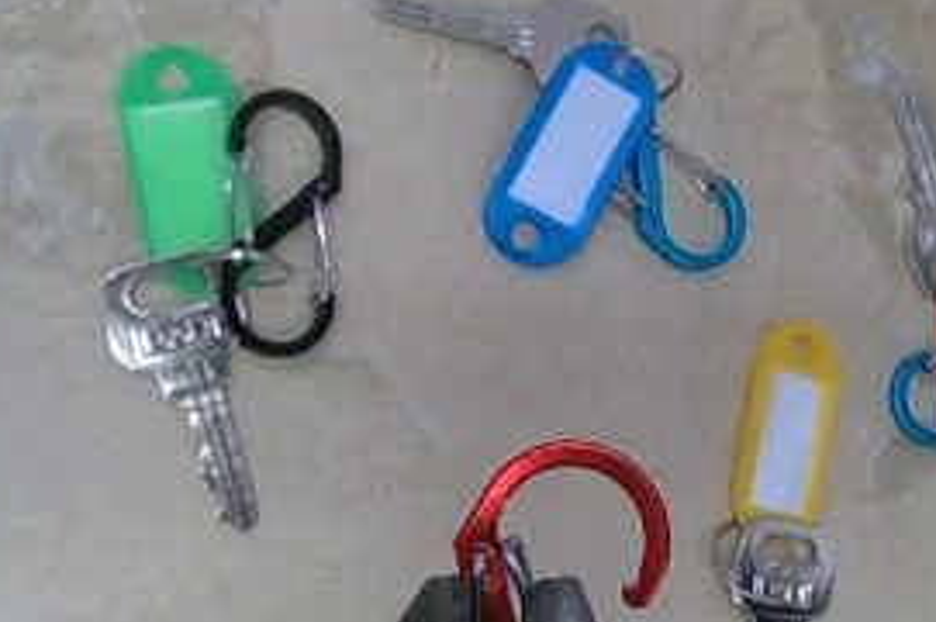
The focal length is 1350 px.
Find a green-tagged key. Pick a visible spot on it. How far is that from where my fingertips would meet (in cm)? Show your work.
Where the fingertips would meet: pixel (505, 611), depth ≈ 14.8 cm
Green-tagged key: pixel (174, 95), depth ≈ 25.2 cm
Forward = object depth - fingertip depth = 25.2 - 14.8 = 10.4 cm
Right of the fingertips ≈ -6.8 cm
Down from the fingertips ≈ -7.9 cm
Straight-line distance = sqrt(forward^2 + right^2 + down^2) = sqrt(10.4^2 + (-6.8)^2 + (-7.9)^2) = 14.7 cm
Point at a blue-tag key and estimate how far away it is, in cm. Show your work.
Pixel: (588, 122)
Edge pixels: (511, 260), (631, 50)
Size in the image = sqrt((631 - 511)^2 + (260 - 50)^2) = 242 px
True size ≈ 4.9 cm
Depth = focal length * true size / size in the image = 1350 * 4.9 / 242 = 27.3 cm
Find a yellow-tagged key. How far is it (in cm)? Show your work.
Pixel: (782, 468)
Edge pixels: (774, 515), (805, 324)
Size in the image = sqrt((805 - 774)^2 + (515 - 324)^2) = 193 px
True size ≈ 4.2 cm
Depth = focal length * true size / size in the image = 1350 * 4.2 / 193 = 29.4 cm
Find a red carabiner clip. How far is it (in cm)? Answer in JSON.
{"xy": [481, 554], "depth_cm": 15.0}
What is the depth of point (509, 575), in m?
0.15
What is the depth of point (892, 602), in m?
0.30
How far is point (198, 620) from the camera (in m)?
0.25
